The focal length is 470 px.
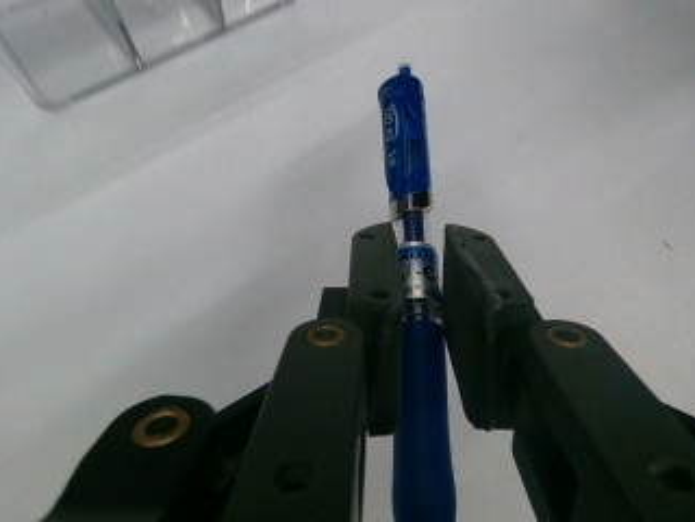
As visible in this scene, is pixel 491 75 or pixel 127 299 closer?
pixel 127 299

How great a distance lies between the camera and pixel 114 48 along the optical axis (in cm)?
19.9

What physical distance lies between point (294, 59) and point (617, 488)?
220 mm

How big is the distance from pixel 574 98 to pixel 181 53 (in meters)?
0.190

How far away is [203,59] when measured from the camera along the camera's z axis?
8.62 inches

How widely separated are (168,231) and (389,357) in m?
0.137

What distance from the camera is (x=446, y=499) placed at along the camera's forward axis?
82mm

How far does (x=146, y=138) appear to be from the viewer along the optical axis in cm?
20.3

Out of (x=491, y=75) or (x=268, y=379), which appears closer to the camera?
(x=268, y=379)

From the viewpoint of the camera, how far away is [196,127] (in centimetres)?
20.7

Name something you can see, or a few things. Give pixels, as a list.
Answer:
- pen (409, 286)

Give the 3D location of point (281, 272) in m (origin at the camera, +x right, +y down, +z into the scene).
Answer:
(-0.025, 0.005, 0.187)

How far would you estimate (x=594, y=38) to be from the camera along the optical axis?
0.244 metres

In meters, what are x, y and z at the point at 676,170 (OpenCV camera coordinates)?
(0.162, -0.044, 0.218)

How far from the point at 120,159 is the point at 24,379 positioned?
0.089 metres

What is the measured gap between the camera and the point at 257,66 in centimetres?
22.0

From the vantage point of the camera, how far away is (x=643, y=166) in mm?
218

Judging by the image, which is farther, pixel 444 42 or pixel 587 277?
pixel 444 42
